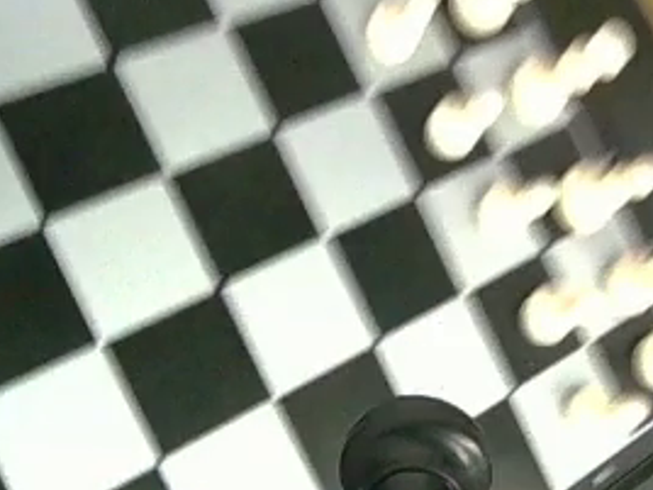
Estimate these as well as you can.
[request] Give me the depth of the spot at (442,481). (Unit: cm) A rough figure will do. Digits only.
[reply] 10
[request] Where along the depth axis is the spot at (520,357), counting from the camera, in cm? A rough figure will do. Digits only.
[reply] 28
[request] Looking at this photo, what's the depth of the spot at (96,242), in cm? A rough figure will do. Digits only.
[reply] 24
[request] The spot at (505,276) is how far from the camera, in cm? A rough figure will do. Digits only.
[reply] 28
